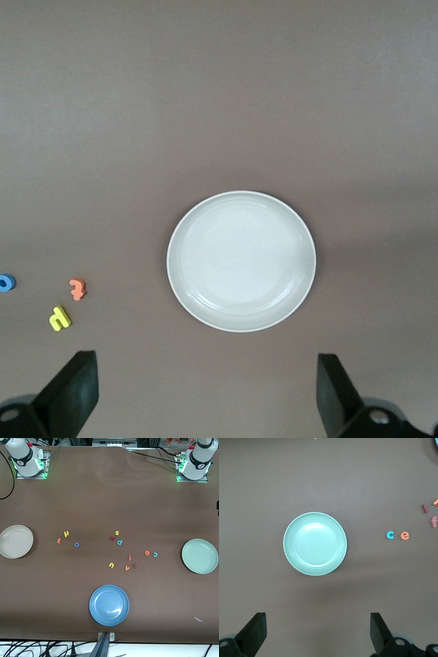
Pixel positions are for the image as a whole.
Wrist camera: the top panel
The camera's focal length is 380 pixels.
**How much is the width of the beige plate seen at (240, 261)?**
Best guess: 0.198m.

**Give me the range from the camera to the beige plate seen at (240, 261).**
It's roughly 0.518m from the lens.

